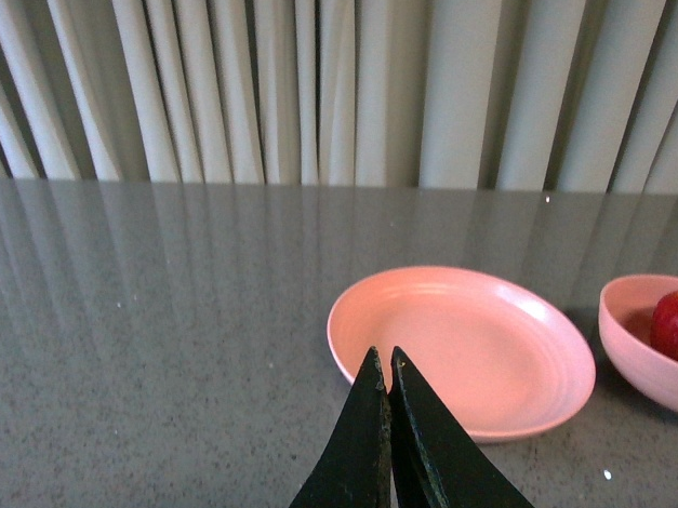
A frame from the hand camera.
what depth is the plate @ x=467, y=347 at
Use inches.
Approx. 13.7 inches
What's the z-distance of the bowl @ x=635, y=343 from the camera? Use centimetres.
Approx. 27.2 centimetres
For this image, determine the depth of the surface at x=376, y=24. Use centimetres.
Approx. 59.2 centimetres
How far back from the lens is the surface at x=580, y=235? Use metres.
Approx. 0.568 metres
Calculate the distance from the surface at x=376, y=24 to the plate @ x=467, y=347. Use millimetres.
Approx. 463 millimetres
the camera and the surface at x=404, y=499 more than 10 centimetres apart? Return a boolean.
False
